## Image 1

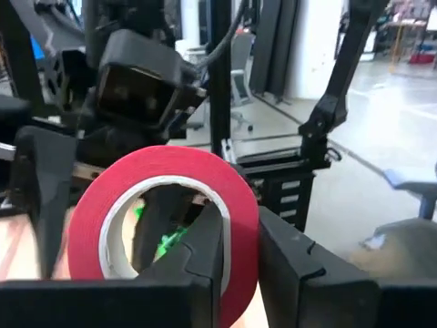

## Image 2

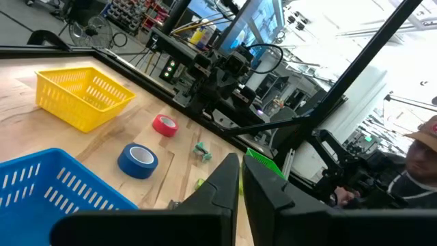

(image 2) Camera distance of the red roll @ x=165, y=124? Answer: 0.598 metres or so.
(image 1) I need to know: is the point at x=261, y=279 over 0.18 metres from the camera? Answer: No.
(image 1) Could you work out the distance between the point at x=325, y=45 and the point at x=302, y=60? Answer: ~0.289 metres
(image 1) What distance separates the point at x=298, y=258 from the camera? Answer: Roughly 0.067 metres from the viewpoint.
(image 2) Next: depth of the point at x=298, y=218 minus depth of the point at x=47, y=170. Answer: I'd say -0.209 metres.
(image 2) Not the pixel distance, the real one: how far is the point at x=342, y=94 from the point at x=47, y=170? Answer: That's roughly 0.768 metres.
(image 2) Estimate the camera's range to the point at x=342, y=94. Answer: The depth is 0.713 metres.
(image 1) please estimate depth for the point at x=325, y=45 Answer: I'd estimate 3.437 metres.
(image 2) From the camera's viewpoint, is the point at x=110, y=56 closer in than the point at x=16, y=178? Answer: No.
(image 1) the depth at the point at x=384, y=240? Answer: That's 0.844 metres.
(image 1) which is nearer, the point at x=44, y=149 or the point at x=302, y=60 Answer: The point at x=44, y=149 is closest.
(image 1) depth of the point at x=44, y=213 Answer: Somewhere near 0.150 metres.
